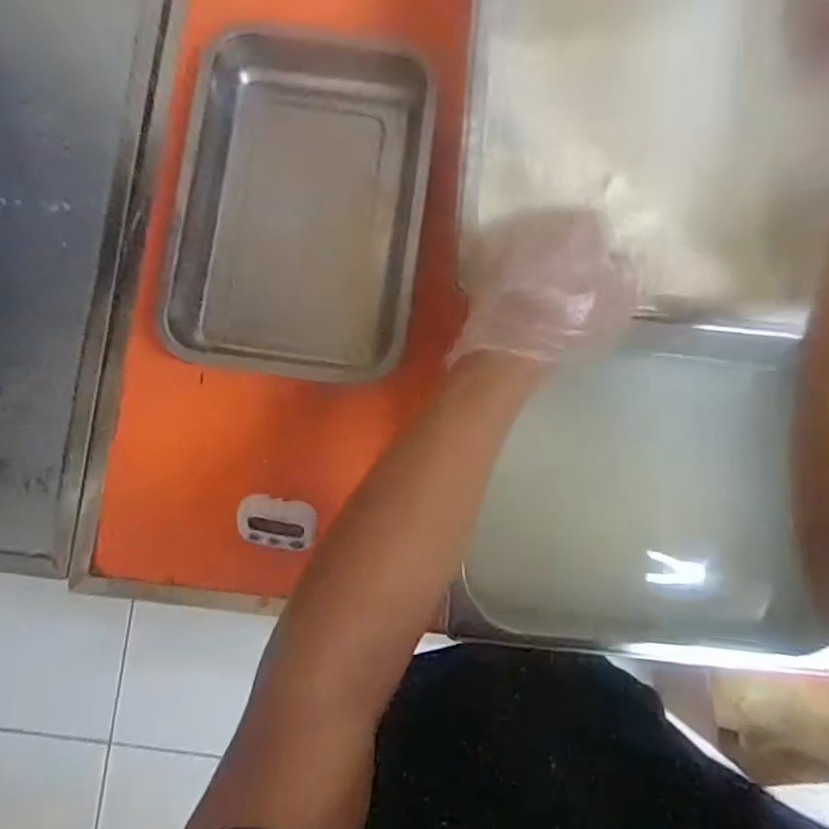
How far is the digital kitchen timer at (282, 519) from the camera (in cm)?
54.1
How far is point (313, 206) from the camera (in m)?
0.54
